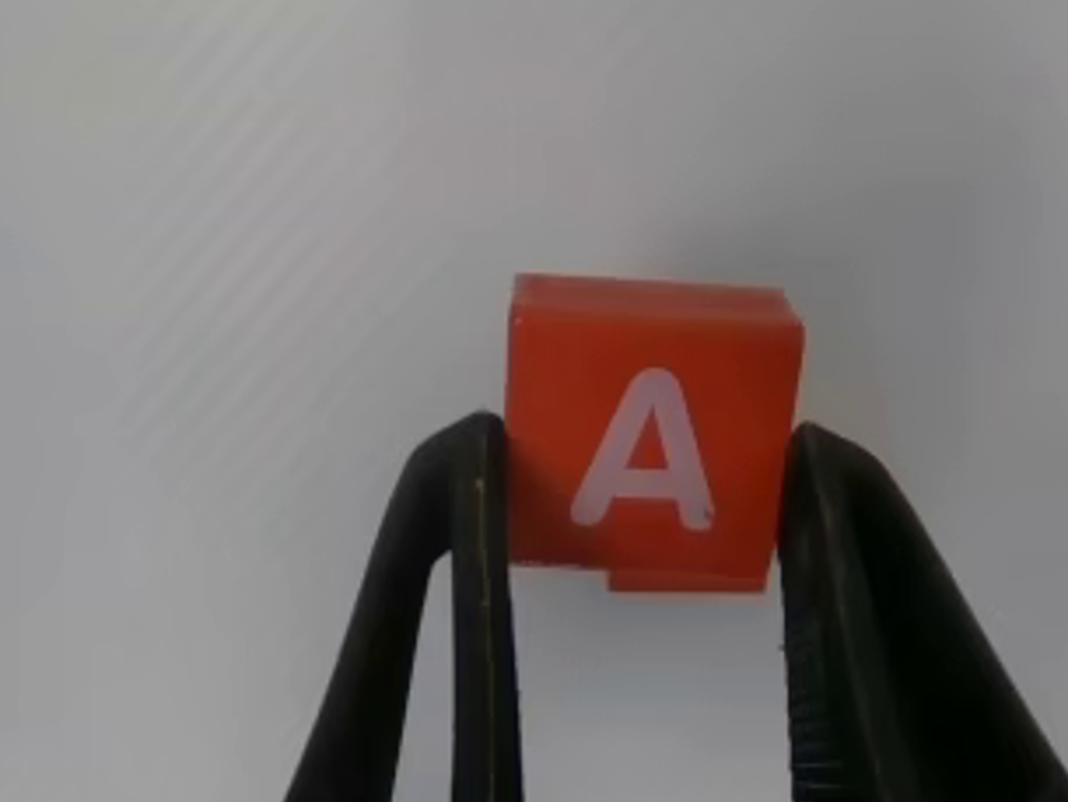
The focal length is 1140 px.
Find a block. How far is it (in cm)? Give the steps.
Location: (649, 362)
Opposite edges: (508, 429), (787, 443)
Apparent size = √((787 - 508)² + (443 - 429)²) = 279 px
Actual size ≈ 2.9 cm
Distance from the camera = focal length · actual size / apparent size = 1140 · 2.9 / 279 = 11.8 cm
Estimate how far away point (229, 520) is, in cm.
22.2
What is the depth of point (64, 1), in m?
0.186
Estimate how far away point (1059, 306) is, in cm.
20.6
